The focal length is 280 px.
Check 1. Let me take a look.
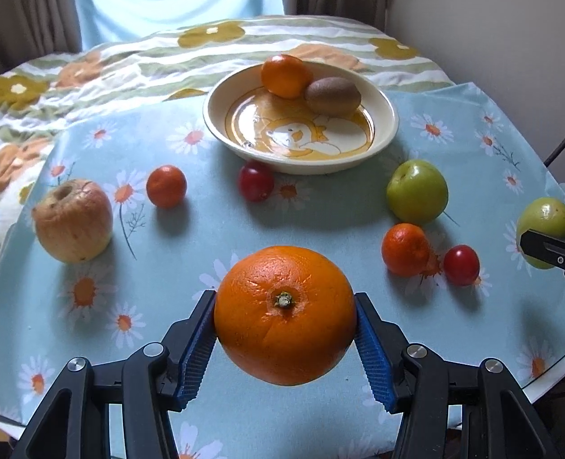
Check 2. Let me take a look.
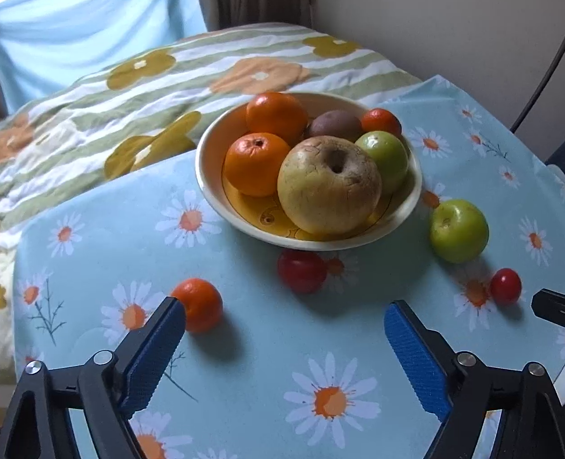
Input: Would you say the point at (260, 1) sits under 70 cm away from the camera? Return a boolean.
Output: false
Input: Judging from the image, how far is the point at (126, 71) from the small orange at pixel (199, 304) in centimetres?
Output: 98.3 cm
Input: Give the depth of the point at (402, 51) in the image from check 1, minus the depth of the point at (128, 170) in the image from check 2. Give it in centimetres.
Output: 29.4 cm
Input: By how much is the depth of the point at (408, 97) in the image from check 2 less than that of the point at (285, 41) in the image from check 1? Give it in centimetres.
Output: 42.0 cm
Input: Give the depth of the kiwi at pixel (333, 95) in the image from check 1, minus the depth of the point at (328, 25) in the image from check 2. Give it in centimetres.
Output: -83.1 cm
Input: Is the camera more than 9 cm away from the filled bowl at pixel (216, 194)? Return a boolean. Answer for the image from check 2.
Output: true
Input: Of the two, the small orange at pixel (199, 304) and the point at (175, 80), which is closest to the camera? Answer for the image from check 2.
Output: the small orange at pixel (199, 304)
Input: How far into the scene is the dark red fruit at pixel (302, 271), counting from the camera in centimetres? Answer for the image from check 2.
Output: 18.3 cm
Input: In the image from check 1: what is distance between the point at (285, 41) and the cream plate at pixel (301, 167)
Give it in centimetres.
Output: 86.0 cm
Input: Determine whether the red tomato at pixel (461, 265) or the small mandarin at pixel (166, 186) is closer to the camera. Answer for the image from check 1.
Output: the red tomato
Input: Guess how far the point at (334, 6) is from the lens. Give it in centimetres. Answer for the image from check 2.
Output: 98.5 cm
